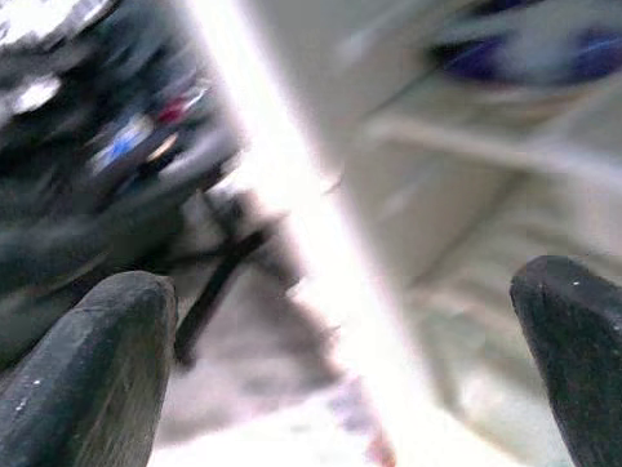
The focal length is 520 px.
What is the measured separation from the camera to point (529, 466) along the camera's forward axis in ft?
1.596

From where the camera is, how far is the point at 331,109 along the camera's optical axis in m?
0.340

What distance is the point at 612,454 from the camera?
0.072 metres

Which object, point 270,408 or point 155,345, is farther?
point 270,408

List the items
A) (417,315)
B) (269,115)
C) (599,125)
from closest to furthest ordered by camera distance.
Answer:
(599,125), (269,115), (417,315)

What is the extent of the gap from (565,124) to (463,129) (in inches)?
2.02

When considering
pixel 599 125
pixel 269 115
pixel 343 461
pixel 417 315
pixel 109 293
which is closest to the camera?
pixel 109 293

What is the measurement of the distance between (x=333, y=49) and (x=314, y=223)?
0.116 metres

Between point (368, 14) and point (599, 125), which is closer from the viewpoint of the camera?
point (599, 125)

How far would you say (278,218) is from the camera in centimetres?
35.2

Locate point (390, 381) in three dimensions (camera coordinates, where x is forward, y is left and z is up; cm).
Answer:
(50.1, -7.6, -14.2)

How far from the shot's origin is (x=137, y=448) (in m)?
0.078

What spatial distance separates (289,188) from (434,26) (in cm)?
14.6

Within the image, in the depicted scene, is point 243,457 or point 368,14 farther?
point 243,457

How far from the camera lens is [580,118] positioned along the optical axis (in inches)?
9.94

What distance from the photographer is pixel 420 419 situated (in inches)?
21.96

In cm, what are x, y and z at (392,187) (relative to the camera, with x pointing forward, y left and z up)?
(40.2, -6.2, 3.5)

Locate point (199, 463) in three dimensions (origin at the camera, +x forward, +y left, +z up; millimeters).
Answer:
(889, 191, -394)

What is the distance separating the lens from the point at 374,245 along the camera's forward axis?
0.416 meters

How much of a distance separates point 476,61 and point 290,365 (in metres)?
0.768

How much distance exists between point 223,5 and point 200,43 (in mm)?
23

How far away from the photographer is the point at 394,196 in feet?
1.336

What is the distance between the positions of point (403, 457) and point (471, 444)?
7.3cm
